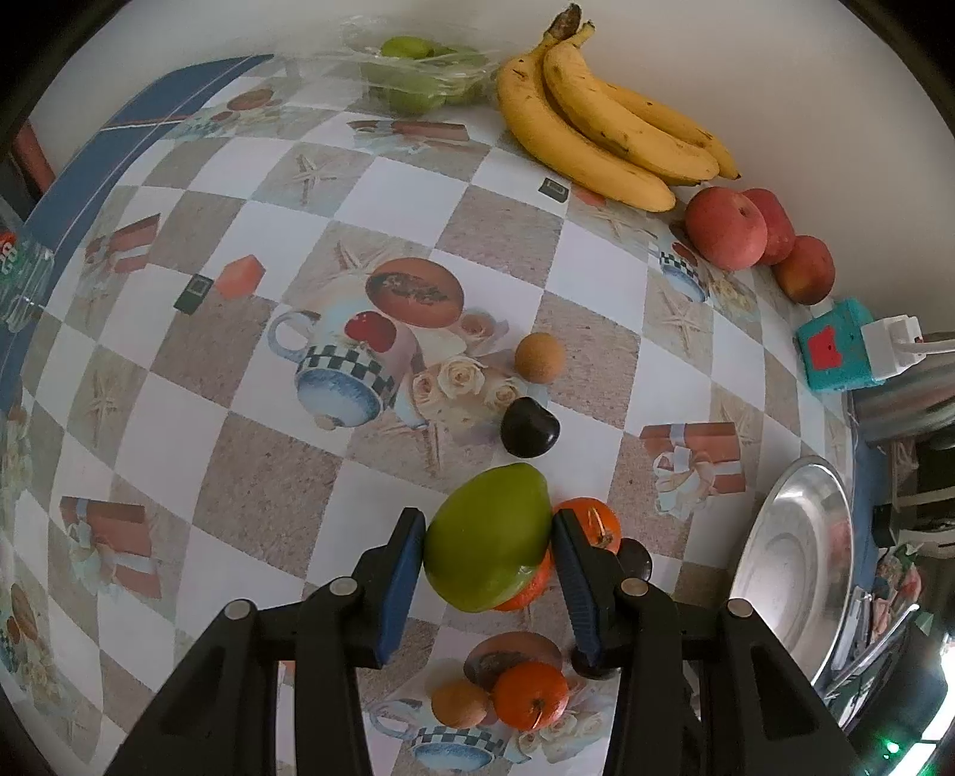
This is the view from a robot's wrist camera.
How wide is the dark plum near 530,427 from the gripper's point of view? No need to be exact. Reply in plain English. I'd estimate 1 inch.
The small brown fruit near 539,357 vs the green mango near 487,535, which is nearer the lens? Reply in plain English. Going with the green mango.
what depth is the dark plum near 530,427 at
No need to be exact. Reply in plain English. 6 inches from the camera.
